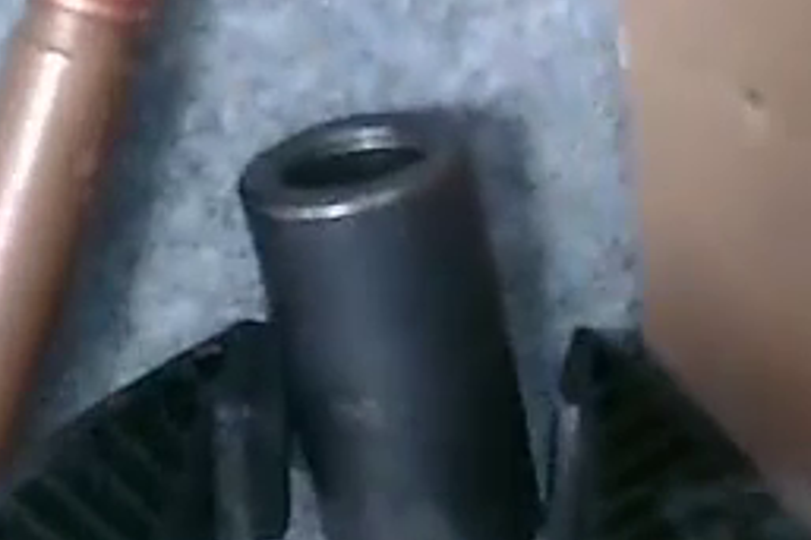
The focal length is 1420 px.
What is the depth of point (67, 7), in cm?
9.2
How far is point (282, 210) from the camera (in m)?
0.096
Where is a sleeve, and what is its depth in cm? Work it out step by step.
Position in the image: (373, 282)
Opposite edges: (285, 377), (510, 329)
Size in the image = √((510 - 285)² + (377 - 329)²) = 230 px
Actual size ≈ 1.7 cm
Distance from the camera = focal length × actual size / size in the image = 1420 × 1.7 / 230 = 10.5 cm
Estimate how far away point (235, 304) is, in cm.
11.0
